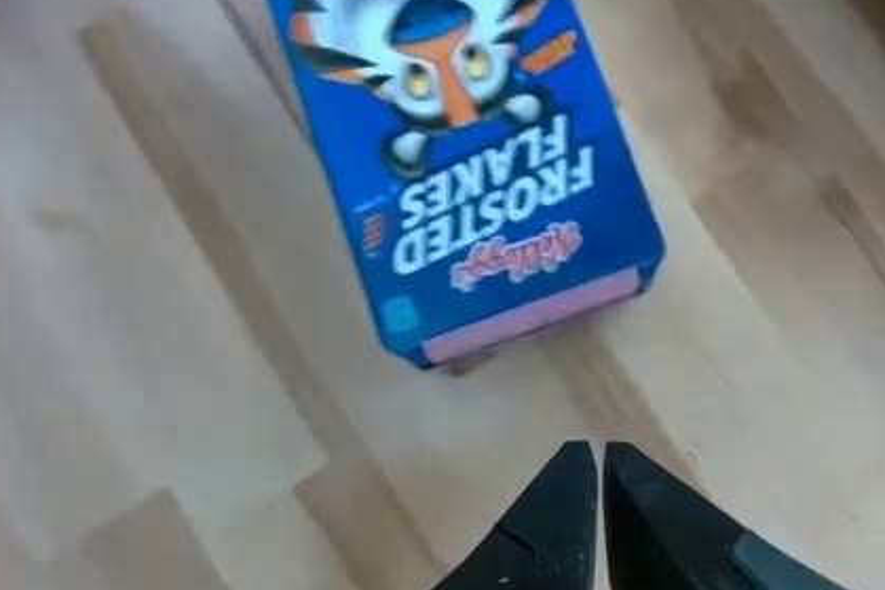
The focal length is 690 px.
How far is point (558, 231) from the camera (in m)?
0.163
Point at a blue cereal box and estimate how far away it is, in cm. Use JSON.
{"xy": [495, 210], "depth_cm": 16.3}
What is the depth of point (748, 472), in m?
0.200
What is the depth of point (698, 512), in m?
0.079
